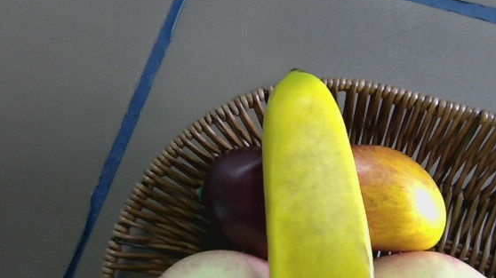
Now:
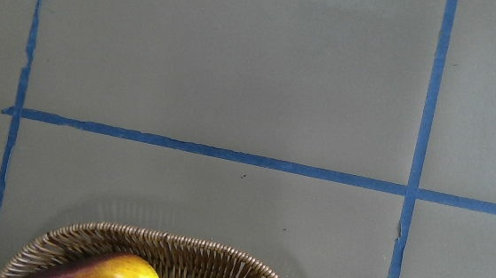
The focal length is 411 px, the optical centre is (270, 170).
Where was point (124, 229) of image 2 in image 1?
[403, 95]
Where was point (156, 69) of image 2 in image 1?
out of view
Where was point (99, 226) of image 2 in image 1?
[358, 86]
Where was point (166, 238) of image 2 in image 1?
[480, 119]
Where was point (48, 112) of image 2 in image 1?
out of view
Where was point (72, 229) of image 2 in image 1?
hidden
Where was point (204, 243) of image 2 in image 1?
out of view
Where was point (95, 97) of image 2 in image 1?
out of view
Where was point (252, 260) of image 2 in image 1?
out of view
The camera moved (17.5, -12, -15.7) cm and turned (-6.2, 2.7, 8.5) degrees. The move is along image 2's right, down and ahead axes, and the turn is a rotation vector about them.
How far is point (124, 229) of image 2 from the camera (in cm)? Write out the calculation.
In image 1: (403, 95)
Lens distortion: small
With the camera's turn undone = (403, 95) rotated by (6.2, -2.7, -8.5) degrees = (369, 32)
Shift in x = 369 - 124 = 245 px
Pixels from centre = 369 - 270 = 99 px
Depth = (focal length * move right - pixels from centre * move ahead) / shift = (411 * 17.5 - 99 * (-15.7)) / 245 = (7192.5 - (-1554.3)) / 245 = 8746.8 / 245 = 35.7 cm
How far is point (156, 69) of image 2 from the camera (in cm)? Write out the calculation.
In image 1: out of view, so can't triangulate
Depth: about 40.8 cm
